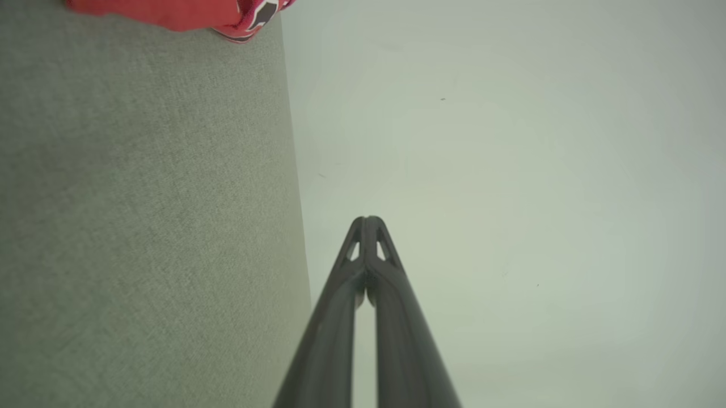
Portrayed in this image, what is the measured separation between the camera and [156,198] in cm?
13.2

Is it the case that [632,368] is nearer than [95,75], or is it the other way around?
[95,75]

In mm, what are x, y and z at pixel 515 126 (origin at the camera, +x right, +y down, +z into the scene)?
(294, -132, 520)

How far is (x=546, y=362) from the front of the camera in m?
0.793

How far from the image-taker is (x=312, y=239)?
2.310ft

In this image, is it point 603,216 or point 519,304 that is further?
point 519,304

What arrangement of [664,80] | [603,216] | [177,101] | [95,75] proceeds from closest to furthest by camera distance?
[95,75] < [177,101] < [664,80] < [603,216]

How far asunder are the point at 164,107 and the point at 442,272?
2.315 feet

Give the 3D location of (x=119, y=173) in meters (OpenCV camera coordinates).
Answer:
(-0.099, -0.009, 0.111)

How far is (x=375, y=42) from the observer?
1.552 ft

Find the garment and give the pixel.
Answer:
(187, 14)

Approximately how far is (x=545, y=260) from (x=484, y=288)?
0.541 ft

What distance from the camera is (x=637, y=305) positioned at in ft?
2.213

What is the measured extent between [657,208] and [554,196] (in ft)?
0.719

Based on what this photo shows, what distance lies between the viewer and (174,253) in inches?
5.77

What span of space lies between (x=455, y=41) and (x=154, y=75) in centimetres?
46.9

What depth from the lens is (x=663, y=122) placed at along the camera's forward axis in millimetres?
485

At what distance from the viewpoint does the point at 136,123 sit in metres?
0.116
